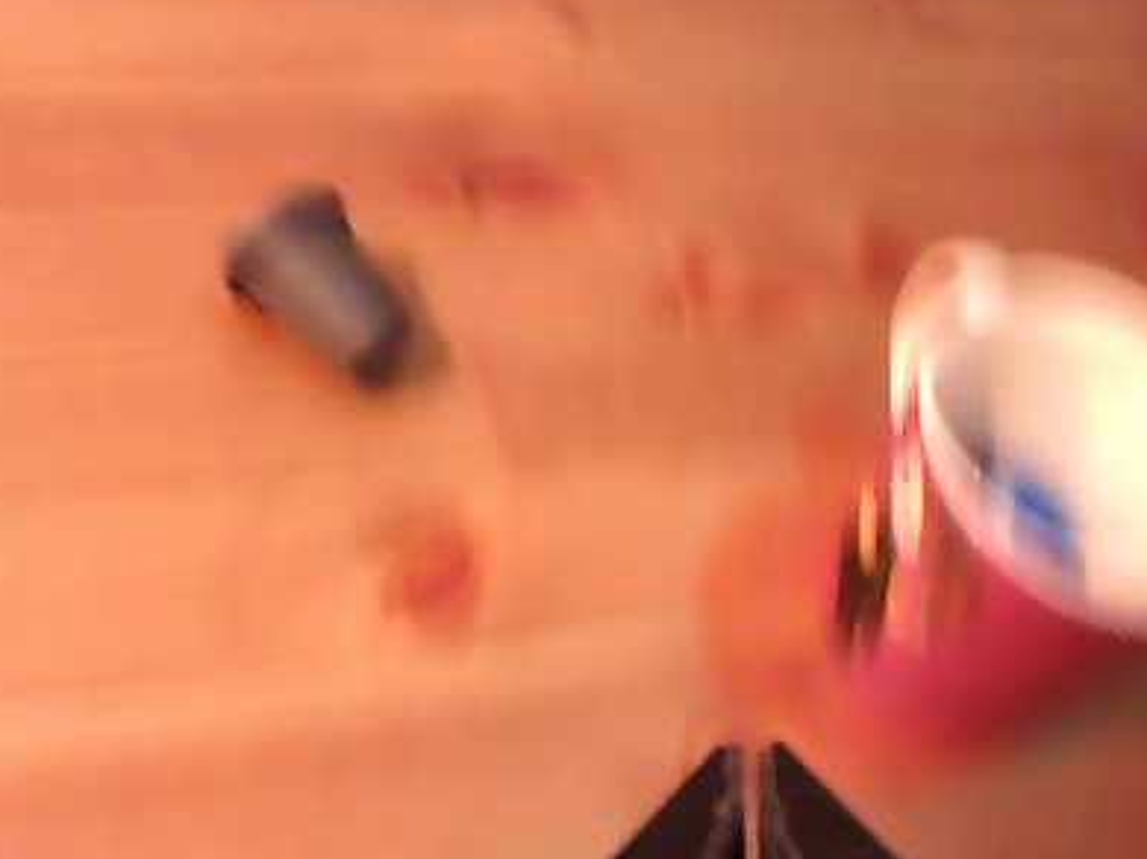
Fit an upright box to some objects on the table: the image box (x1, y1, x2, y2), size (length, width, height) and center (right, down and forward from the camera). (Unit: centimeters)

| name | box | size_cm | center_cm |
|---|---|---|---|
| dark gray plastic part | [226, 185, 412, 388] | [4.0, 2.9, 3.5] | [-6.2, -2.9, 33.8] |

